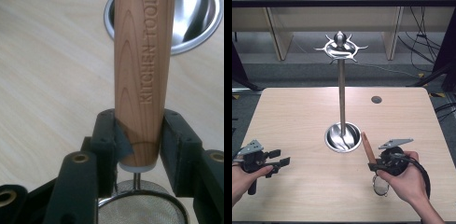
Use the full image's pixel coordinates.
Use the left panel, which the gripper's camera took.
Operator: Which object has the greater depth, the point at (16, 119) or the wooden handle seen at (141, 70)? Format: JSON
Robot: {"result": "point at (16, 119)"}
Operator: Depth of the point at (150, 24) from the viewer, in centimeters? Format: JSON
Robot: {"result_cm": 7}
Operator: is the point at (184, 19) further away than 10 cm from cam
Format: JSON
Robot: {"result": true}
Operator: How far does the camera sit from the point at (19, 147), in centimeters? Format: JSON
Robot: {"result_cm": 23}
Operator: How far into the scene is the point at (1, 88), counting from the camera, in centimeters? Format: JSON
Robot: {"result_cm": 27}
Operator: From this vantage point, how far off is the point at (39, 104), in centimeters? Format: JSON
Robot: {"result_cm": 25}
